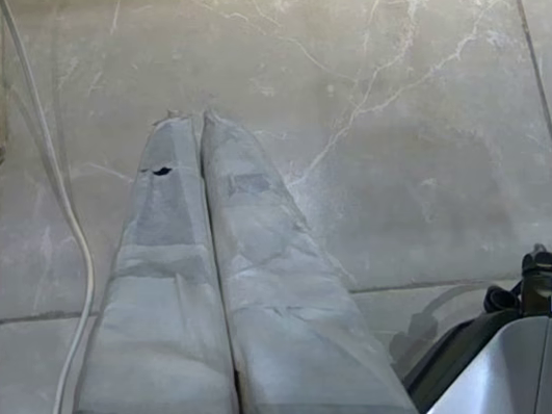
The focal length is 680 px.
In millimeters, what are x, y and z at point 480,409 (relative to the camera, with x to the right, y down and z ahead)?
(112, 114, 419)

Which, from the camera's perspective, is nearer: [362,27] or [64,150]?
[64,150]

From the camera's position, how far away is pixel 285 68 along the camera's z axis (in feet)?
2.16

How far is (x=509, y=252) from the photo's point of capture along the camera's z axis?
2.155 ft

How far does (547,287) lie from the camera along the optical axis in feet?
1.47

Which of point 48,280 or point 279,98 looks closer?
point 48,280

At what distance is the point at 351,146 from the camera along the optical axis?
0.65 meters

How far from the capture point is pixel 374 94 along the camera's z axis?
26.21 inches

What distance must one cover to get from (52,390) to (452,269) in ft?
1.20

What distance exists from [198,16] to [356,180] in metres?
0.22

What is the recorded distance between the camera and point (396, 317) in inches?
24.69

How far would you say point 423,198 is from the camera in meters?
0.65

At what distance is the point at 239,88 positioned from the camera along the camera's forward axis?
0.65m

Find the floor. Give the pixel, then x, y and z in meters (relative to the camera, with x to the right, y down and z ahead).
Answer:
[406, 99], at (0.118, -0.102, 0.670)

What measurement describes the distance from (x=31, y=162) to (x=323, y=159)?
0.890ft

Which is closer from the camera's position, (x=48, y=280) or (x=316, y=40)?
(x=48, y=280)

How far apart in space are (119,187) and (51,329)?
0.460ft

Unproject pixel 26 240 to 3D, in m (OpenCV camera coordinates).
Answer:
(-0.224, 0.031, 0.574)
